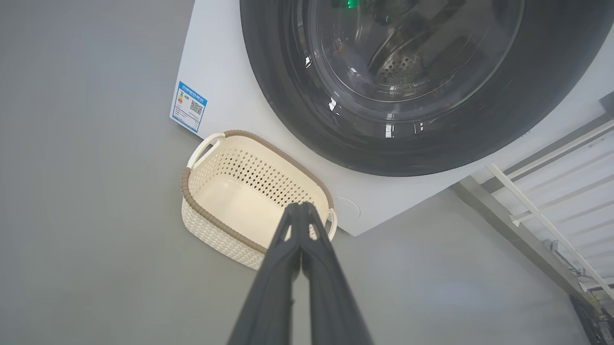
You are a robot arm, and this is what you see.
Operator: Judging by depth only, is the spot at pixel (516, 72) nearer to the viewer than the spot at pixel (395, 289)? Reply YES or NO.
Robot: YES.
Operator: i need the depth for the spot at pixel (531, 197)
Robot: 1346 mm.
Operator: The spot at pixel (218, 311) to the spot at pixel (395, 289), how far?
Robot: 479 mm.
Operator: Camera-to-spot at pixel (214, 221) range?
Robot: 334 mm.
Operator: If I'm looking through this camera, how far away is the spot at pixel (79, 132)?
Robot: 429 mm.
Operator: What distance is the spot at pixel (428, 127) from the camera at?
Robot: 379 mm.
Operator: What's the depth of the spot at pixel (218, 311) in this frame?
Robot: 391 mm.
